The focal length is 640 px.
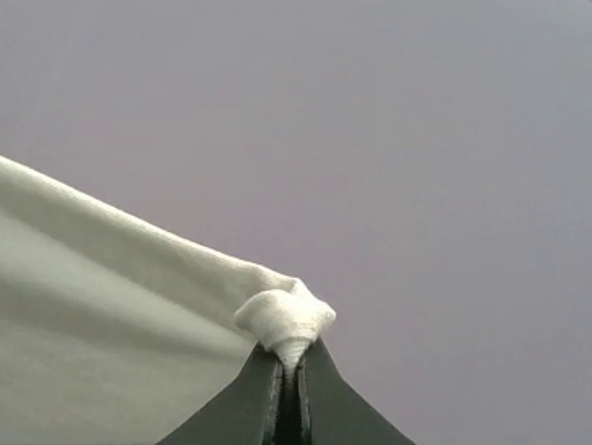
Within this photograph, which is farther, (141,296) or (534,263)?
(534,263)

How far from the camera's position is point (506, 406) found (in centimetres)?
63.5

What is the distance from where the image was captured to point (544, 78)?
626mm

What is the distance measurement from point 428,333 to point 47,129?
46.1cm

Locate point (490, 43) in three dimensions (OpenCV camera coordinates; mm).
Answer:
(191, -175, 634)

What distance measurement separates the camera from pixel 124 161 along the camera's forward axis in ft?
2.25

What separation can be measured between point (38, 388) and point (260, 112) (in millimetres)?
499

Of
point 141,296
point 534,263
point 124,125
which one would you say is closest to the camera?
point 141,296

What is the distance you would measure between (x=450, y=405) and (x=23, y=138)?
53.7cm

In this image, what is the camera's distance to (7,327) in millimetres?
196

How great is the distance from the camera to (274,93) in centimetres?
66.4

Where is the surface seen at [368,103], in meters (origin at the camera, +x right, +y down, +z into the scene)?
(0.074, -0.120, 0.651)

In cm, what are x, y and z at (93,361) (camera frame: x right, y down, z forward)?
(-6.2, 4.2, 19.2)

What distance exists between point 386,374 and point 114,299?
1.650 ft

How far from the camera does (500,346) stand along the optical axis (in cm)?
63.6

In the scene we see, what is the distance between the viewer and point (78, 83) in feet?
2.27

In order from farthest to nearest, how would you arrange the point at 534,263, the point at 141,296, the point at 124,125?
the point at 124,125
the point at 534,263
the point at 141,296

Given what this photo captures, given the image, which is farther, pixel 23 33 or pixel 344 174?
pixel 23 33

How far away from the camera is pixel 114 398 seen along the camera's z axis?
7.55 inches

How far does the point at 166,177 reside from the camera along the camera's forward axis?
2.227 ft

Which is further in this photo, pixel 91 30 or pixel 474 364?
pixel 91 30

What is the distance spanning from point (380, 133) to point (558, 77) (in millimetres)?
180

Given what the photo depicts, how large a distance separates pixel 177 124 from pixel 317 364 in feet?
1.93
